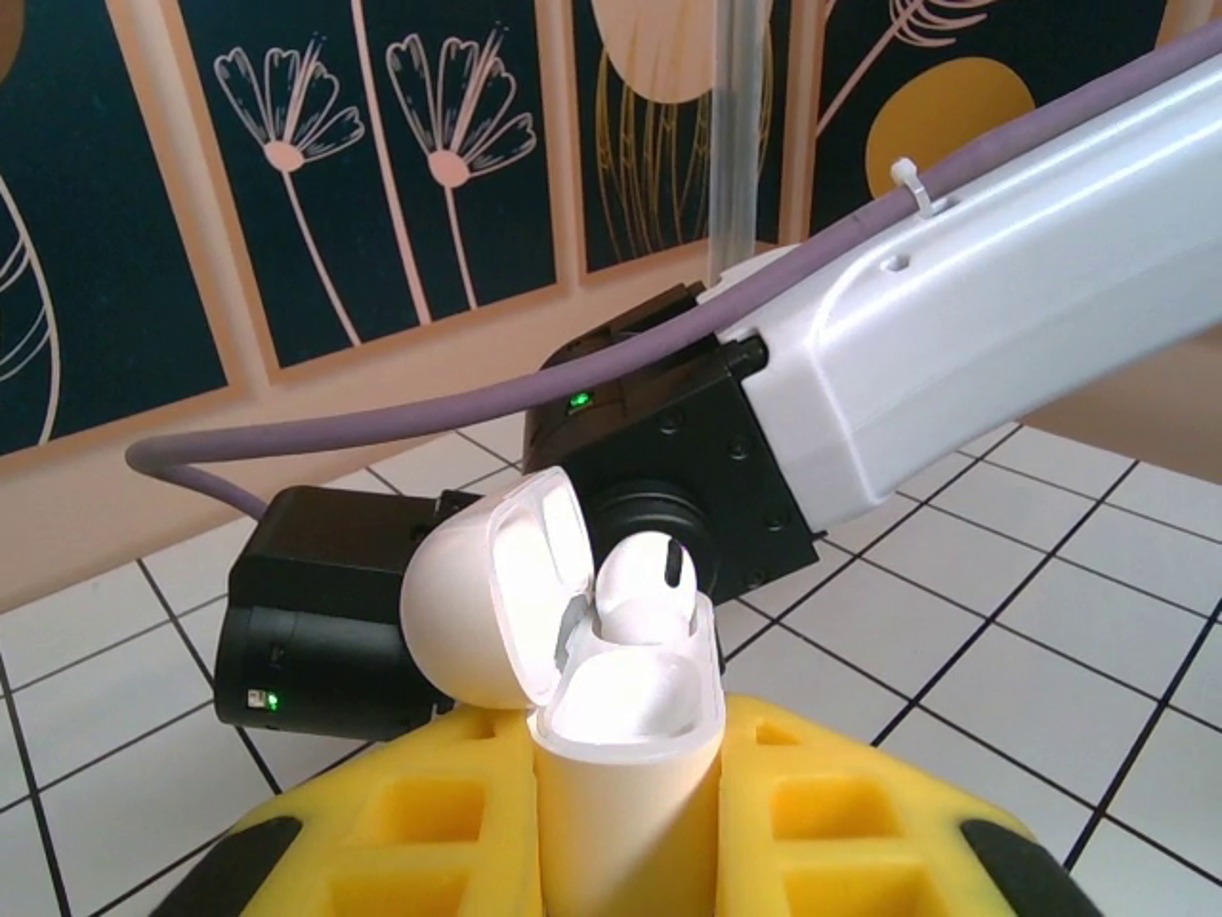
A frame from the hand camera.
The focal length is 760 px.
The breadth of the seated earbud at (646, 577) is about fifteen millimetres.
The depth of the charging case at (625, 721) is eighty-three millimetres.
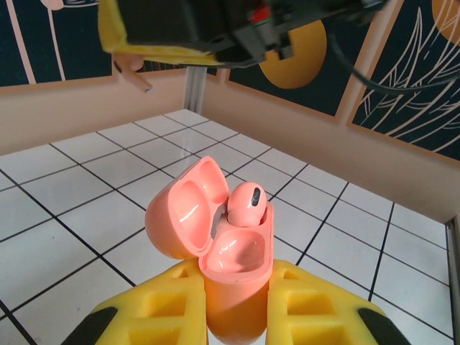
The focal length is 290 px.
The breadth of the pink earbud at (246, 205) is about sixteen millimetres.
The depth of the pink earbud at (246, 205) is one hundred five millimetres.
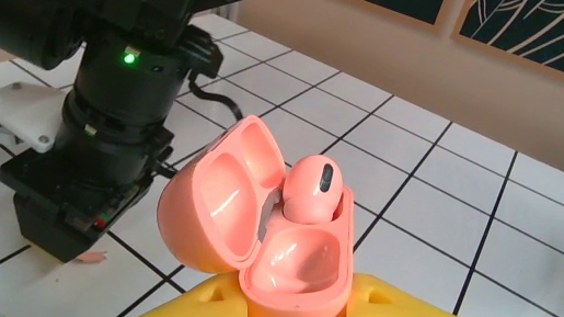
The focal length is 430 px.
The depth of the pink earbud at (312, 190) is one hundred six millimetres.
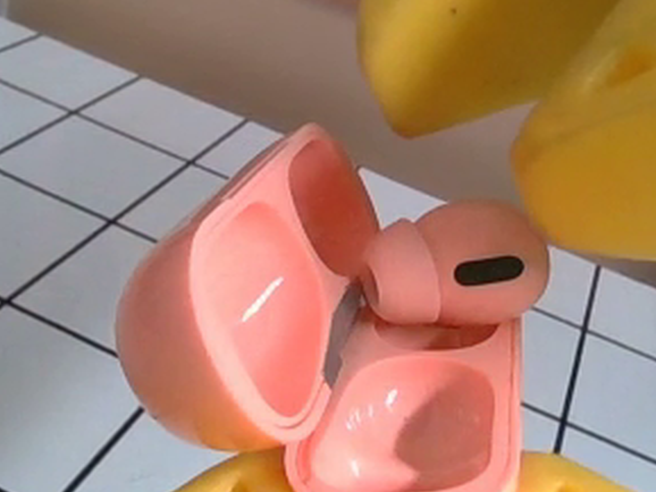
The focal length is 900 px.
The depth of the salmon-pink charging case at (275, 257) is ninety-four millimetres.
